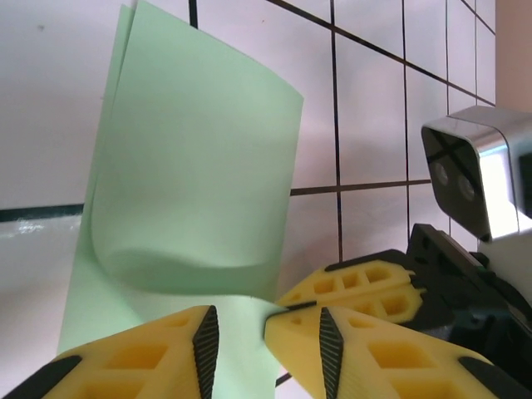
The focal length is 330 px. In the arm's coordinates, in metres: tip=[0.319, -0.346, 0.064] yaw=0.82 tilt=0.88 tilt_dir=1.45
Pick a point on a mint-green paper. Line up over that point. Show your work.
Mint-green paper: pixel (184, 218)
Going straight down, the gripper lands at: (174, 287)
Gap right in the image ~ 0.004 m
Gap up in the image ~ 0.028 m
Image right, in the arm's axes = (cos(yaw), sin(yaw)) = (cos(0.82), sin(0.82)) = (0.682, 0.731)
Image up, in the arm's axes = (-sin(yaw), cos(yaw)) = (-0.731, 0.682)
Move = gap right * image right + gap up * image up = 0.004 * (0.682, 0.731) + 0.028 * (-0.731, 0.682) = (-0.018, 0.022) m
Target = tip + move = (0.319, -0.346) + (-0.018, 0.022) = (0.301, -0.324) m
Length of the move = sqrt((-0.018)**2 + 0.022**2) = 0.028 m
Lined up before the move (within 0.02 m)? 0.028 >= 0.02, so no
